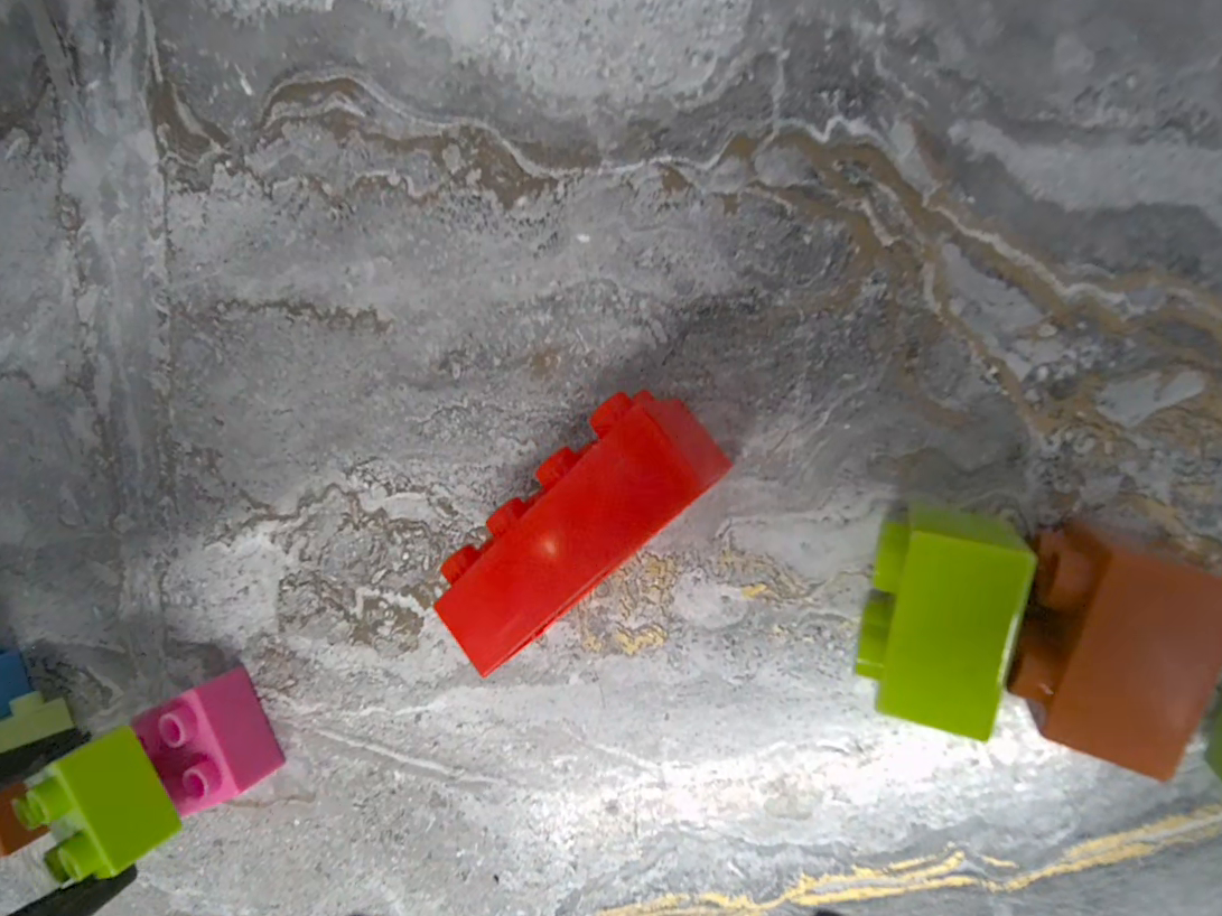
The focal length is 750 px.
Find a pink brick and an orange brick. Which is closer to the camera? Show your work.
Pink brick: at (207, 735), depth ≈ 21.6 cm
Orange brick: at (1134, 623), depth ≈ 11.9 cm
Comparison: 11.9 < 21.6
Closer: orange brick
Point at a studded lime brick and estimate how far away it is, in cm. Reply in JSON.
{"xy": [954, 562], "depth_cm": 12.6}
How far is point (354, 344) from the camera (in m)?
0.198
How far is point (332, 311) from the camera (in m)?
0.199
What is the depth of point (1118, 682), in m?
0.121
